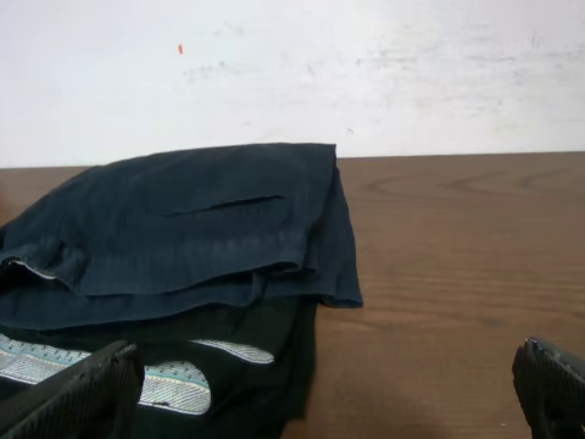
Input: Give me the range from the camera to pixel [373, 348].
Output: The camera is 298 mm from pixel [373, 348].
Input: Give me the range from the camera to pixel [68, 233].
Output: The camera is 316 mm from pixel [68, 233].
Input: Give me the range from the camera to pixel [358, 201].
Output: The camera is 491 mm from pixel [358, 201].
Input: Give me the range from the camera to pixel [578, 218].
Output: The camera is 415 mm from pixel [578, 218].
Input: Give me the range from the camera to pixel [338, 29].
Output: The camera is 518 mm from pixel [338, 29].
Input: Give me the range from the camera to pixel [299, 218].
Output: The camera is 324 mm from pixel [299, 218].
